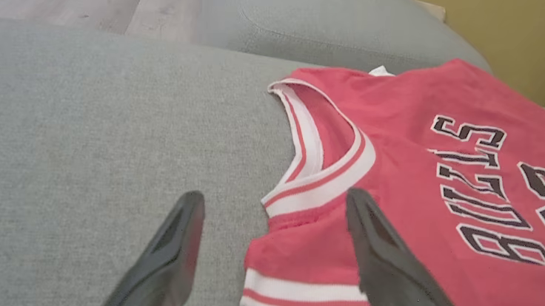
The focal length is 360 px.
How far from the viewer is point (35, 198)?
7.13 inches

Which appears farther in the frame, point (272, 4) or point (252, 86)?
point (272, 4)

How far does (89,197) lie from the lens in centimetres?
18.9

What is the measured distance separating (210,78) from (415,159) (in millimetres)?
183

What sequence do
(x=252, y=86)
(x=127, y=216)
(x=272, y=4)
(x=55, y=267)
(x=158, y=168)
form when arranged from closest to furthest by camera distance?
(x=55, y=267)
(x=127, y=216)
(x=158, y=168)
(x=252, y=86)
(x=272, y=4)

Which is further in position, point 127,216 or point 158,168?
point 158,168

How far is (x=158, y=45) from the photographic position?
1.205ft

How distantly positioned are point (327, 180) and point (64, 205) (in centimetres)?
14.4

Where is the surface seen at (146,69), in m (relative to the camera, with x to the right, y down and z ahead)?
(-0.108, -0.072, 0.313)

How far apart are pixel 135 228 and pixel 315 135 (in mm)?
141

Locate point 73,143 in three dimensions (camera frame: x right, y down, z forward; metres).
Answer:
(-0.121, -0.006, 0.218)

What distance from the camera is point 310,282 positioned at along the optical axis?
17.0 centimetres

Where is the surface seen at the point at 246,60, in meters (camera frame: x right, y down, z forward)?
(-0.027, -0.096, 0.383)

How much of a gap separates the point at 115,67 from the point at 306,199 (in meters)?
0.205

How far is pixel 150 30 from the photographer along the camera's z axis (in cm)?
126.9

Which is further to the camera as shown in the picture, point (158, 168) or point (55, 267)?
point (158, 168)

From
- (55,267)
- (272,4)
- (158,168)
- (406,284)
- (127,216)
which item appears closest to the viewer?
(406,284)

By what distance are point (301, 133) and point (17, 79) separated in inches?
8.31

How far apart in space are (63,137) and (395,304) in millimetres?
216

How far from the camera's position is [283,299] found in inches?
6.39

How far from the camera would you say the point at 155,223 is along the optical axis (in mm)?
185

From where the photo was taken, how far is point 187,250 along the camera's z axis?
3.33 inches

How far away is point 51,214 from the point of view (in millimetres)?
176
